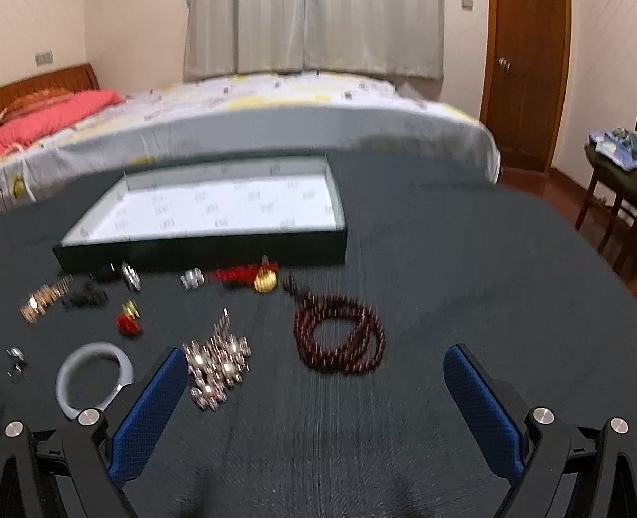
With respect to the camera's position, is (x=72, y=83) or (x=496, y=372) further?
(x=72, y=83)

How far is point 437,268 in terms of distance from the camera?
0.937 feet

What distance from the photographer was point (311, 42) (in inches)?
63.76

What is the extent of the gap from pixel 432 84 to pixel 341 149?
5.493ft

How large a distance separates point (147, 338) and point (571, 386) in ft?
1.100

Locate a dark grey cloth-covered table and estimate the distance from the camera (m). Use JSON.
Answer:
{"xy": [491, 278], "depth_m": 0.272}

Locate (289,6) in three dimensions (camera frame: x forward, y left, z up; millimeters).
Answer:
(1453, 169, 1526)

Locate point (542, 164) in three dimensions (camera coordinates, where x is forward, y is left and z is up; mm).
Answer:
(2096, -1899, 807)

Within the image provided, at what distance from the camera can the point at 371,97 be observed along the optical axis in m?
0.760

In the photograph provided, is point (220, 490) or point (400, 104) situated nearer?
point (220, 490)

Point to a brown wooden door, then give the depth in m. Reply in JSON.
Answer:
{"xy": [525, 51], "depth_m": 1.549}

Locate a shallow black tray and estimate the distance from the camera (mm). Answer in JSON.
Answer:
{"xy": [208, 254], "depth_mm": 280}

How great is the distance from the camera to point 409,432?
0.161 m

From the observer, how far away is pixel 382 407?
17.6 centimetres

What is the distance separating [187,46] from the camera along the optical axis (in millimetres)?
1596

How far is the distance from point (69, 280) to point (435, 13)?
2.232 metres

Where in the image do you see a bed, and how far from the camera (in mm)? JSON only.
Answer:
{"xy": [260, 118], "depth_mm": 626}

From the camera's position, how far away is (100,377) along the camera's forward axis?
0.182m

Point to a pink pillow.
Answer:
[54,118]

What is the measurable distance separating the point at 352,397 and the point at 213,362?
0.094 meters

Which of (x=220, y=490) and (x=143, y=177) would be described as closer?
(x=220, y=490)

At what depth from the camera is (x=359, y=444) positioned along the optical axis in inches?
6.15
